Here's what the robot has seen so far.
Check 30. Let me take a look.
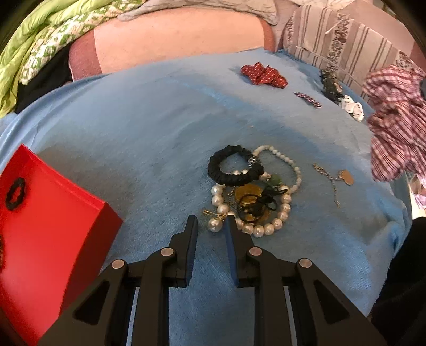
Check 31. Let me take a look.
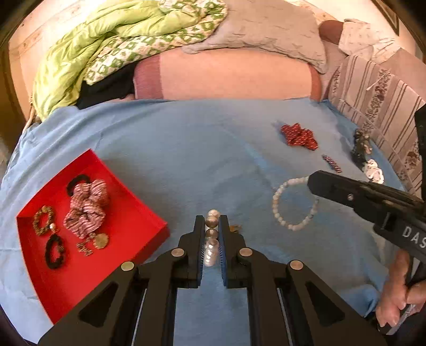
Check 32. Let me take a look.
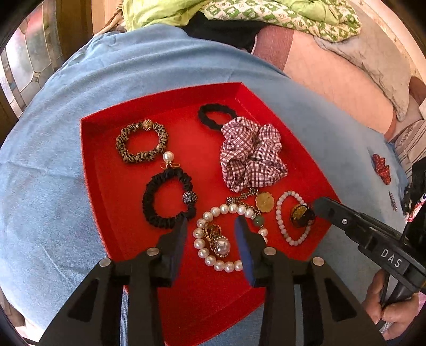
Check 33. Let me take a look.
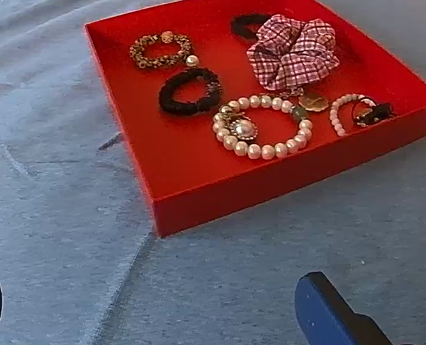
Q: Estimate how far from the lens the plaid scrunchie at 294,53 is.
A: 30.9 centimetres.
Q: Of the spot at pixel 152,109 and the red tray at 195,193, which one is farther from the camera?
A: The spot at pixel 152,109.
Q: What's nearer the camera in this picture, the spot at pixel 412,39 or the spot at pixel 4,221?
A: The spot at pixel 4,221.
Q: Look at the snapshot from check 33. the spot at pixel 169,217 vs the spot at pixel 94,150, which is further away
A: The spot at pixel 94,150.
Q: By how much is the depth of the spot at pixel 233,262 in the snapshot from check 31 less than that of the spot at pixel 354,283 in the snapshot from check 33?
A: 12.2 centimetres.
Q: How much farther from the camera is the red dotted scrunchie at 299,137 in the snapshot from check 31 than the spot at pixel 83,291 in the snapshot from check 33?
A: 13.7 centimetres.
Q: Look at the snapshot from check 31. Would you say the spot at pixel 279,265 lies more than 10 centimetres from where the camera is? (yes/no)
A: No.
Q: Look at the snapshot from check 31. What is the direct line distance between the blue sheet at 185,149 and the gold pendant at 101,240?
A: 23.2 centimetres.
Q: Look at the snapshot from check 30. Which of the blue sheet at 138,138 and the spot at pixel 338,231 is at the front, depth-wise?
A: The spot at pixel 338,231.
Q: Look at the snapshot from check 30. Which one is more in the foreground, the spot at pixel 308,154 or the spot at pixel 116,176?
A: The spot at pixel 116,176.
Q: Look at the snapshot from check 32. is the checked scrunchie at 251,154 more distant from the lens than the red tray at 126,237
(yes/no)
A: Yes.
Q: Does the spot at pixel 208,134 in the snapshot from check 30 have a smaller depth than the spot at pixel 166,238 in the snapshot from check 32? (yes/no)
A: No.
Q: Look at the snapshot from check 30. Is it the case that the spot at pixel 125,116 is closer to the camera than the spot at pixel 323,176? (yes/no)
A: No.
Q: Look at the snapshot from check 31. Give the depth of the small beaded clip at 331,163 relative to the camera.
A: 32.2 centimetres.
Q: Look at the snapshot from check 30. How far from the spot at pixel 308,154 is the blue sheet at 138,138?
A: 21.4 centimetres.
